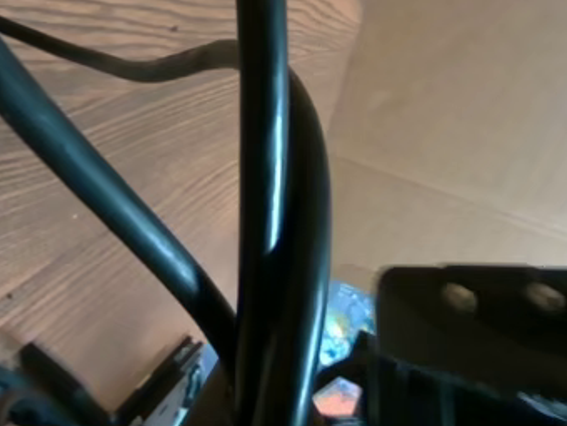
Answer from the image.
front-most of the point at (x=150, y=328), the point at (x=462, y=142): the point at (x=150, y=328)
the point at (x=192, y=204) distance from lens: 45.8cm
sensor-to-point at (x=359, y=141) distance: 87.9cm
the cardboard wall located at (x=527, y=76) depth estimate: 76.8cm
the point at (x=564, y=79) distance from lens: 75.5cm
